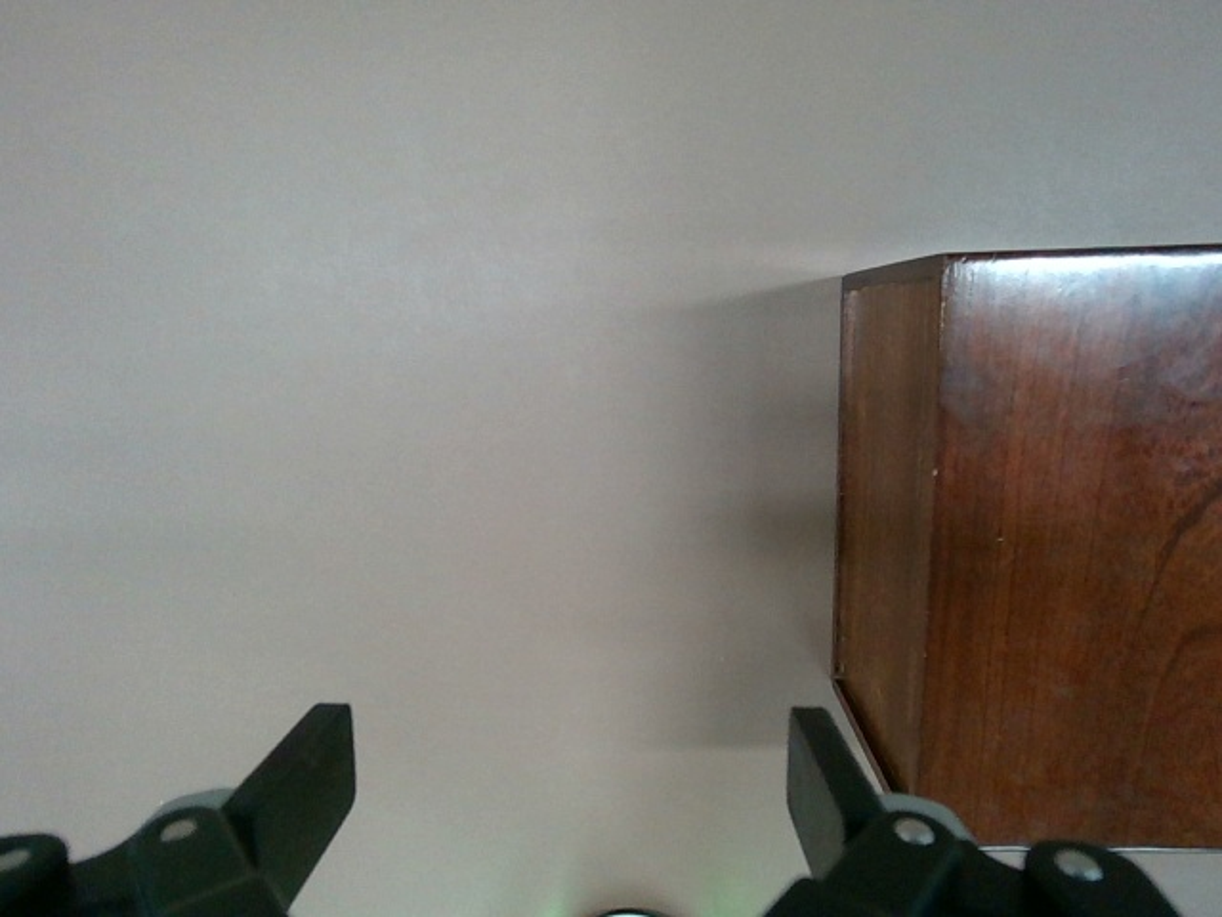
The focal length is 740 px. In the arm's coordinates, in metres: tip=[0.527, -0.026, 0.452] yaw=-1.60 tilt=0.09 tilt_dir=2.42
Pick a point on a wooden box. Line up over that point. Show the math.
Wooden box: at (1028, 543)
Where the gripper would land: (636, 455)
Error right in the image: about 0.219 m
Error up in the image: about -0.021 m
Image right, in the arm's axes = (cos(yaw), sin(yaw)) = (cos(-1.60), sin(-1.60)) = (-0.029, -1.000)
Image up, in the arm's axes = (-sin(yaw), cos(yaw)) = (1.000, -0.029)
Move = error right * image right + error up * image up = 0.219 * (-0.029, -1.000) + (-0.021) * (1.000, -0.029) = (-0.027, -0.218) m
Goal = tip + move = (0.527, -0.026) + (-0.027, -0.218) = (0.500, -0.244) m
Length of the move = sqrt((-0.027)^2 + (-0.218)^2) = 0.220 m
Lined up to begin with (within 0.02 m)? 0.220 >= 0.02, so no
